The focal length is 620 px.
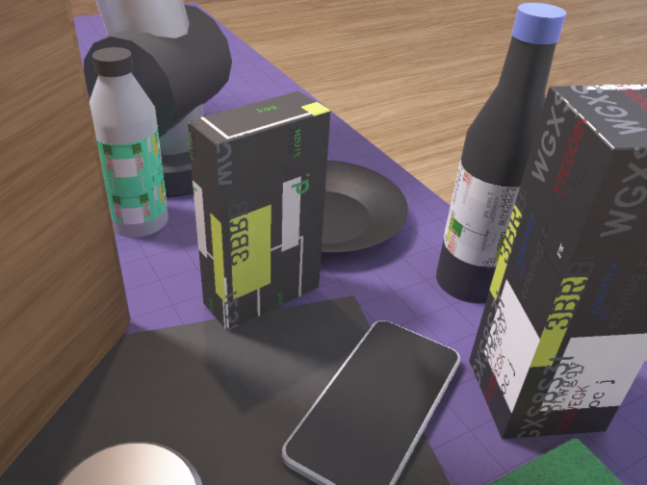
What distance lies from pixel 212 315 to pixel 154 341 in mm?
51

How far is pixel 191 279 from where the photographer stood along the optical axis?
20.74 inches

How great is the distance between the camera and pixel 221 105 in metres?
0.794

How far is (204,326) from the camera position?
48.1cm

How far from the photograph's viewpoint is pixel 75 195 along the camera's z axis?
0.374 meters

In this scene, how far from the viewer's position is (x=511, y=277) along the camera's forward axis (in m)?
0.393

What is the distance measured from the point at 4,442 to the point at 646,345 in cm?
38.8

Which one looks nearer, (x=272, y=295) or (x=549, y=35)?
(x=549, y=35)

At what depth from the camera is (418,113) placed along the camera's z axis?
2.632 metres

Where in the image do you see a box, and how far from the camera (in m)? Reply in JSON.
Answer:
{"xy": [598, 251], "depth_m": 0.323}

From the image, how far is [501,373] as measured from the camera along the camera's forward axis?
0.415 m

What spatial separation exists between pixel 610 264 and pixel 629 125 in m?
0.072

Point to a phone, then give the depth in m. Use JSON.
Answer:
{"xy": [373, 409], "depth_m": 0.419}

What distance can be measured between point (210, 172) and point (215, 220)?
37 millimetres

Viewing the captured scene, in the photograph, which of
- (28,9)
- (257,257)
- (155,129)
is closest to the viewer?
(28,9)

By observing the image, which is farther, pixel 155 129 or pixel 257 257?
pixel 155 129

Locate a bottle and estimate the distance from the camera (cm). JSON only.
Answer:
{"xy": [127, 146], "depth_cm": 51.2}

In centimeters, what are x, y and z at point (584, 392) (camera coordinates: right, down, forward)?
(16.4, 9.4, 39.7)

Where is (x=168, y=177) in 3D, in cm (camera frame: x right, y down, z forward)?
(-15.3, -6.4, 60.5)

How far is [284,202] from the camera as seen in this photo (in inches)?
17.46
